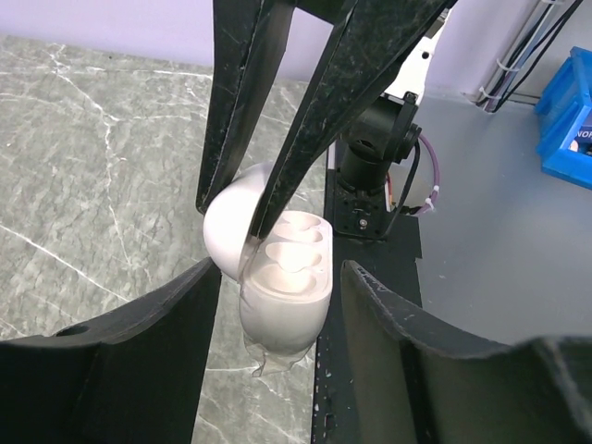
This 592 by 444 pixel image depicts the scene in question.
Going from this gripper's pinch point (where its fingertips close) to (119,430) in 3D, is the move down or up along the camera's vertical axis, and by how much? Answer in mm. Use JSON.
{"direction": "down", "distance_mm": 24}

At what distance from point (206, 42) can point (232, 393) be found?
594 millimetres

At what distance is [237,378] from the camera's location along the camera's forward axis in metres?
0.340

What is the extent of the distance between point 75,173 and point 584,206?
72.2 cm

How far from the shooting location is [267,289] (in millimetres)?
88

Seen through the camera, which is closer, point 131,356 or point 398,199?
point 131,356

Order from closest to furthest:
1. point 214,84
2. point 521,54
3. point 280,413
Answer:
point 214,84
point 280,413
point 521,54

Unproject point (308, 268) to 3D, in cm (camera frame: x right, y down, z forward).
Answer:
(0.4, 1.2, 10.0)

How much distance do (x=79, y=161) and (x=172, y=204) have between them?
15.0 cm

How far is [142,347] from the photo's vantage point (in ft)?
0.254

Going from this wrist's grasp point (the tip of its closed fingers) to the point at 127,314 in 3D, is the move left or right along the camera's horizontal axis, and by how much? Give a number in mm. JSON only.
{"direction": "left", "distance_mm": 35}

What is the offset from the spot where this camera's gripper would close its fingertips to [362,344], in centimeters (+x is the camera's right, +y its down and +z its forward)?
(2.5, 1.7, -4.6)

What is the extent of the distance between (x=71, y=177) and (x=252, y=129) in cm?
44.5

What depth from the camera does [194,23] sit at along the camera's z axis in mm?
633

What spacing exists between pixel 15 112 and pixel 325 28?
506mm

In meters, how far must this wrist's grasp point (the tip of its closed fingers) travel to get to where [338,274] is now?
0.278

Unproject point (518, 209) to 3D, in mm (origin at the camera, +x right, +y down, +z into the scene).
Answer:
(321, -21, 516)

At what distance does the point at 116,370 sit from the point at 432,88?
0.742m

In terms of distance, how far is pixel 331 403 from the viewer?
0.335 metres

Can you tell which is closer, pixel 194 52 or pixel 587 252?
pixel 587 252

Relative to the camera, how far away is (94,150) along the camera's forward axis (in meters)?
0.496

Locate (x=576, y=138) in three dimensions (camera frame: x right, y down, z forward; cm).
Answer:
(47.0, -14.3, 59.6)

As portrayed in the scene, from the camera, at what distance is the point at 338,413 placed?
13.03 inches

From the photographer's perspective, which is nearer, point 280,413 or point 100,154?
point 280,413

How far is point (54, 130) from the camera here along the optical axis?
510mm

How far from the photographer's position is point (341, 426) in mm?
324

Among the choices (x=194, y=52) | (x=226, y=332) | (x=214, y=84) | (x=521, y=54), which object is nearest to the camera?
(x=214, y=84)
